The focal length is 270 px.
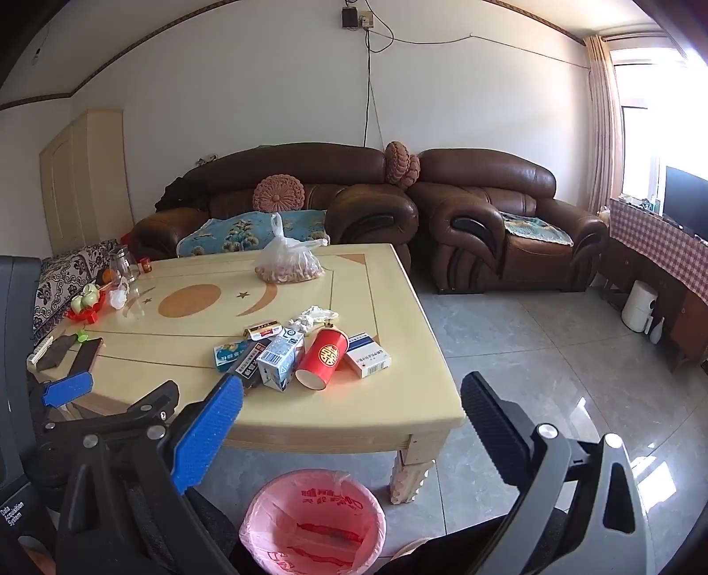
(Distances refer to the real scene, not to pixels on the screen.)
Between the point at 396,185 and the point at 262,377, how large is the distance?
1806 mm

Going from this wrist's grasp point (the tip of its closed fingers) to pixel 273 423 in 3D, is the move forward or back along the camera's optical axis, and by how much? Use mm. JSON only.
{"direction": "forward", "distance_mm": 231}

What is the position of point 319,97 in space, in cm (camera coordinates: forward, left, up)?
(173.1, 24.6, 160.5)

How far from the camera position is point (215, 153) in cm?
191.8

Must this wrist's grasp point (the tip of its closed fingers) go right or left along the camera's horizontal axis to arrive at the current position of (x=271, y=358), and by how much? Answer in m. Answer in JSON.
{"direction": "left", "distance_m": 0.120}

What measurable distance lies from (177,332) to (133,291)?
1.451 feet

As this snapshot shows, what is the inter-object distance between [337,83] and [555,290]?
2318mm

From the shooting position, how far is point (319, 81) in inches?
65.29

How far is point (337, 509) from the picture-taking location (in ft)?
1.65

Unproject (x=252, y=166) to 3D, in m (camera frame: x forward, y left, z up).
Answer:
(1.771, 0.728, 0.978)

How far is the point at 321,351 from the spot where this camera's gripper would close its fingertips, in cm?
28.9

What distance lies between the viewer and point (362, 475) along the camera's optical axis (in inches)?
27.26

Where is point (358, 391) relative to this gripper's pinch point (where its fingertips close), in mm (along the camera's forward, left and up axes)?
(287, -12, -113)

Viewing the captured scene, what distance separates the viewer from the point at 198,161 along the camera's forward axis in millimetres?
1850

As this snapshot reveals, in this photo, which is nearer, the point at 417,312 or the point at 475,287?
the point at 417,312

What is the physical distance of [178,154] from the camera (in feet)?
6.20

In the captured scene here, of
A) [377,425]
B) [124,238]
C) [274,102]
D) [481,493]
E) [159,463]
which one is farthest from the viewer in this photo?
[124,238]

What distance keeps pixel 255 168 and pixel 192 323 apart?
5.239ft

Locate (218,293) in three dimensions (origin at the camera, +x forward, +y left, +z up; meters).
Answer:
(0.723, 0.381, 0.014)

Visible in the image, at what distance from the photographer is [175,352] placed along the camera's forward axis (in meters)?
0.49

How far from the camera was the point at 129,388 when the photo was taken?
1.270ft

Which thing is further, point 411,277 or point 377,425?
point 411,277

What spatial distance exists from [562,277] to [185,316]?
2089mm

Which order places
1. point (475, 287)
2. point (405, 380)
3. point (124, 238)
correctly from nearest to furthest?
point (405, 380), point (475, 287), point (124, 238)

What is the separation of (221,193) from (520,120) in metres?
2.67

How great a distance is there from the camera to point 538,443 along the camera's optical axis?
63mm

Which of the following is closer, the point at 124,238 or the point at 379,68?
the point at 379,68
